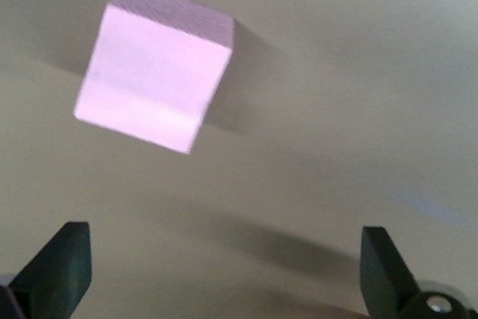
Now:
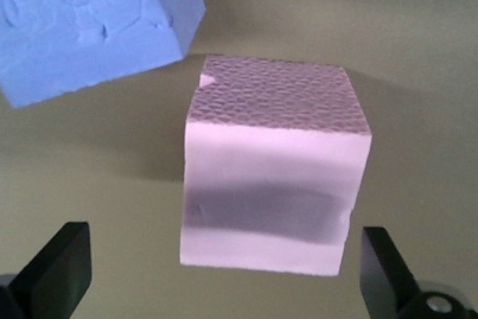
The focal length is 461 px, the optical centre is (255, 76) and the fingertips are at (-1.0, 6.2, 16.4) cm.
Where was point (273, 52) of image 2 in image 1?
out of view
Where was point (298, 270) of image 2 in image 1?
[159, 142]
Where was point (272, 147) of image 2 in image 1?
[162, 39]
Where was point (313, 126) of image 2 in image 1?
[195, 34]
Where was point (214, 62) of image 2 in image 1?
out of view
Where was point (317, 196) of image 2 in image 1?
[184, 83]
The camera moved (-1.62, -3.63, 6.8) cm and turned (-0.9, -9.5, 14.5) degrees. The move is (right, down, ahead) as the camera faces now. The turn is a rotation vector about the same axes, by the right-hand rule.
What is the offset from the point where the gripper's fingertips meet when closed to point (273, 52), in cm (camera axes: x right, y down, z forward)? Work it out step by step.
Match in image 1: out of view, so can't triangulate
Estimated depth: about 19.9 cm
Right of the camera = (x - centre x) * depth / focal length = (273 - 255) * 19.9 / 461 = 0.8 cm
Down from the camera = (y - centre y) * depth / focal length = (52 - 76) * 19.9 / 461 = -1.0 cm
From the fingertips = (right, down, depth) - fingertips = (0.8, -1.0, 19.9) - (-1.0, 6.2, 16.4) = (1.8, -7.2, 3.5) cm
Is that point where the fingertips would close? no
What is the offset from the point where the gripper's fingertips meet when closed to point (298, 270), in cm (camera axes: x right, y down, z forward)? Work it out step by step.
Match in image 1: (159, 142)
Lens distortion: small
With the camera's turn undone = (159, 142) rotated by (0.9, 9.5, -14.5) degrees = (254, 146)
Parallax in y = 146 - 270 = -124 px
Pixels from centre = 146 - 76 = 70 px
Depth = (focal length * move down - pixels from centre * move ahead) / parallax = (461 * (-3.63) - 70 * 6.8) / (-124) = (-1673.43 - 476) / (-124) = -2149.43 / (-124) = 17.3 cm
Right of the camera = (x - centre x) * depth / focal length = (298 - 255) * 17.3 / 461 = 1.6 cm
Down from the camera = (y - centre y) * depth / focal length = (270 - 76) * 17.3 / 461 = 7.3 cm
From the fingertips = (right, down, depth) - fingertips = (1.6, 7.3, 17.3) - (-1.0, 6.2, 16.4) = (2.6, 1.1, 0.9) cm
Is that point where the fingertips would close? maybe
